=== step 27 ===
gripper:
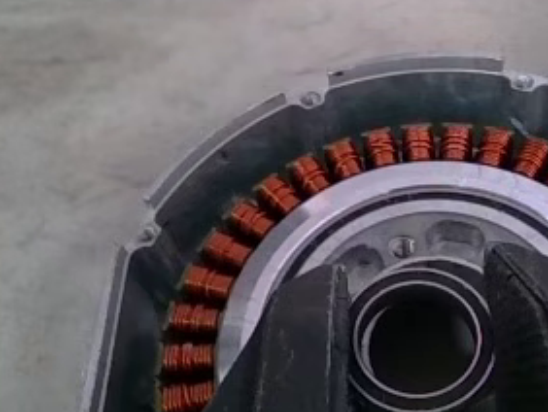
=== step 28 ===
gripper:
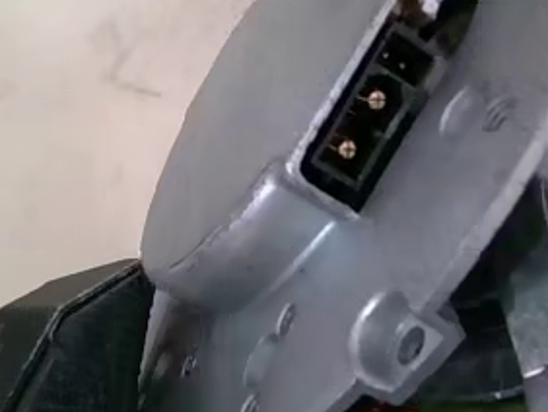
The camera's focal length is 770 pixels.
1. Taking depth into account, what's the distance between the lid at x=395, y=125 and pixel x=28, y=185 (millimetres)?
about 104mm
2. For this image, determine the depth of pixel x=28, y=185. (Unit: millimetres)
about 152mm
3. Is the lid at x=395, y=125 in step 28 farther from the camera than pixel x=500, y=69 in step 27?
nope
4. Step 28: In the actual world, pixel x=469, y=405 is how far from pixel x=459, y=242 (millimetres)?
about 17mm
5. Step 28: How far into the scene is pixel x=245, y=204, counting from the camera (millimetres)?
about 68mm
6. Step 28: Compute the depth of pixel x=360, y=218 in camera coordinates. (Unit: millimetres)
about 66mm
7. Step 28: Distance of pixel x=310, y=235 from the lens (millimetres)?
about 69mm
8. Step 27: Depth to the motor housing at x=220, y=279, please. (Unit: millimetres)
about 112mm
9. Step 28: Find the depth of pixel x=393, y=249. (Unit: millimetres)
about 61mm
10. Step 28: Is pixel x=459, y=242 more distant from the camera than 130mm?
nope
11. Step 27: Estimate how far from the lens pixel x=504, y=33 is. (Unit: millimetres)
about 159mm
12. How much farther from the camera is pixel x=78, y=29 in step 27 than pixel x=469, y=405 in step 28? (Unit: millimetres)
113mm
